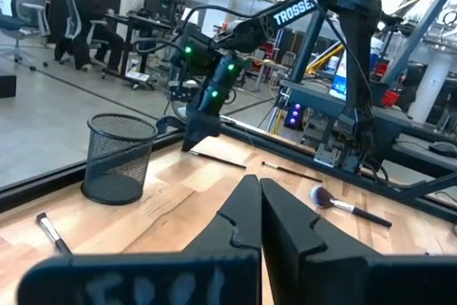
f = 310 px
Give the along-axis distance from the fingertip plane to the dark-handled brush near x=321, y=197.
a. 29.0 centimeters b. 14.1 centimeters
a.
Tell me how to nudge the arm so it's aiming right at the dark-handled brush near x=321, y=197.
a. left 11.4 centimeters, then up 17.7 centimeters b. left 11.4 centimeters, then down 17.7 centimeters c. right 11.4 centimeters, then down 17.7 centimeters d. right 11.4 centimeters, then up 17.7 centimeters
c.
